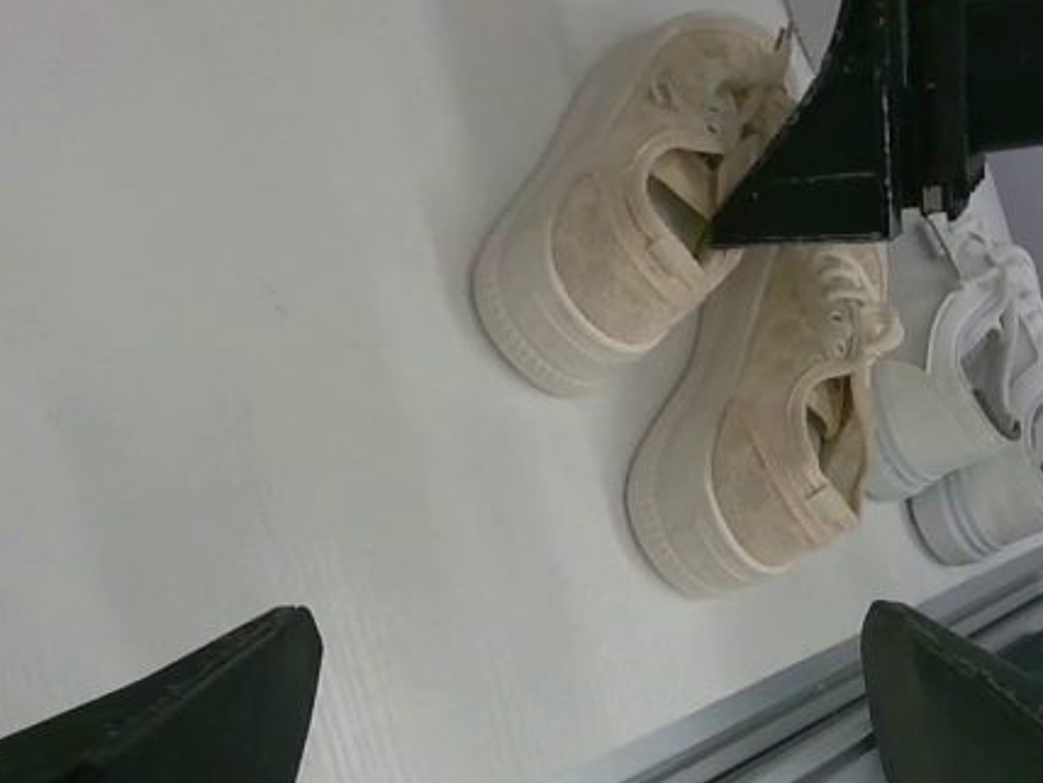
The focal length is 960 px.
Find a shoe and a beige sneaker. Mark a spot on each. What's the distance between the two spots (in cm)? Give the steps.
Shoe: at (975, 364), depth ≈ 53.6 cm
Beige sneaker: at (593, 262), depth ≈ 35.7 cm
Difference across the image ≈ 21.9 cm
Depth difference = 53.6 - 35.7 = 17.9 cm
Distance = √(difference across the image² + depth difference²) = √(21.9² + 17.9²) = 28.3 cm
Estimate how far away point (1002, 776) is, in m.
0.098
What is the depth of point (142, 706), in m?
0.101
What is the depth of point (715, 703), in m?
0.440
